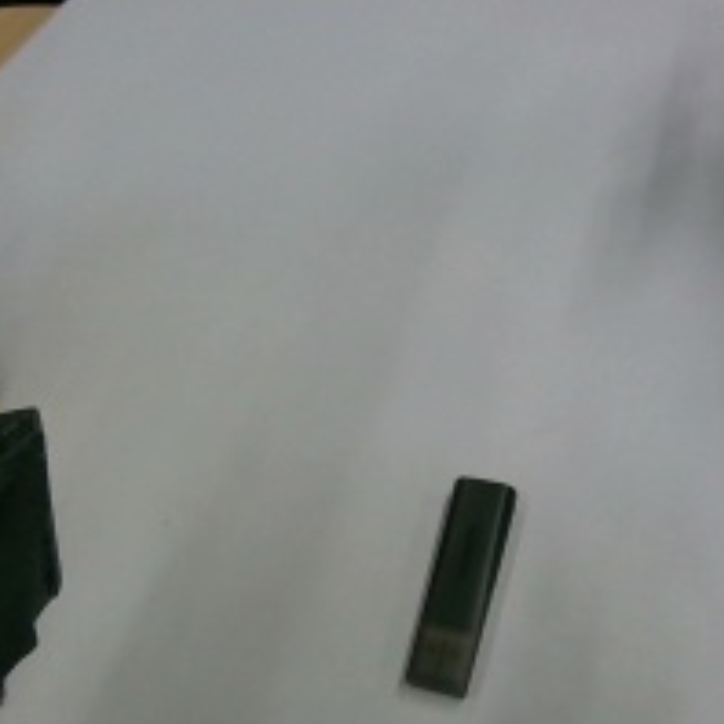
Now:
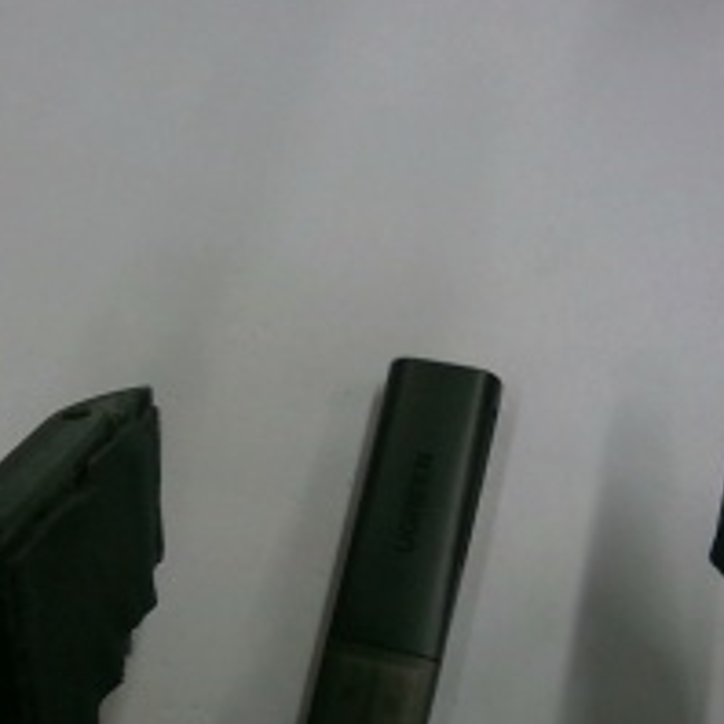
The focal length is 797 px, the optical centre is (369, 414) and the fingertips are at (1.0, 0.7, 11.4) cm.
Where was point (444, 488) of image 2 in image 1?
[484, 544]
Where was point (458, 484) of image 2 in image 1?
[492, 543]
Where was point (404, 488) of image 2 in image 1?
[461, 545]
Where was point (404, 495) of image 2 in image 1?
[461, 549]
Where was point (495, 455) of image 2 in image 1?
[513, 532]
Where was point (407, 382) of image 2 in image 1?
[464, 489]
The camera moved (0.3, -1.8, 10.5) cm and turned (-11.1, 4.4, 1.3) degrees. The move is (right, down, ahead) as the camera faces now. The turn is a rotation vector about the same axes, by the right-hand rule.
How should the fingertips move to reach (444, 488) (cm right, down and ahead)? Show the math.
In image 1: (484, 544)
Lens distortion: small
Without the rotation = (484, 544) rotated by (11.1, -4.4, -1.3) degrees = (422, 386)
Shift in y = 386 - 488 = -102 px
Pixels from centre = 386 - 414 = -28 px
Depth = (focal length * move down - pixels from centre * move ahead) / shift = (797 * (-1.8) - (-28) * 10.5) / (-102) = (-1434.6 - (-294)) / (-102) = -1140.6 / (-102) = 11.2 cm
Right of the camera = (x - centre x) * depth / focal length = (444 - 369) * 11.2 / 797 = 1.1 cm
Down from the camera = (y - centre y) * depth / focal length = (488 - 414) * 11.2 / 797 = 1.0 cm
Offset = (right, down, depth) - fingertips = (1.1, 1.0, 11.2) - (1.0, 0.7, 11.4) = (0.1, 0.3, -0.2) cm
Between the fingers? yes
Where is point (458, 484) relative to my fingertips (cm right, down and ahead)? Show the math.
In image 1: (492, 543)
Lens distortion: small
Without the rotation = (492, 543) rotated by (11.1, -4.4, -1.3) degrees = (430, 385)
Shift in y = 385 - 484 = -99 px
Pixels from centre = 385 - 414 = -29 px
Depth = (focal length * move down - pixels from centre * move ahead) / shift = (797 * (-1.8) - (-29) * 10.5) / (-99) = (-1434.6 - (-304.5)) / (-99) = -1130.1 / (-99) = 11.4 cm
Right of the camera = (x - centre x) * depth / focal length = (458 - 369) * 11.4 / 797 = 1.3 cm
Down from the camera = (y - centre y) * depth / focal length = (484 - 414) * 11.4 / 797 = 1.0 cm
Offset = (right, down, depth) - fingertips = (1.3, 1.0, 11.4) - (1.0, 0.7, 11.4) = (0.3, 0.3, 0.0) cm
Between the fingers? yes
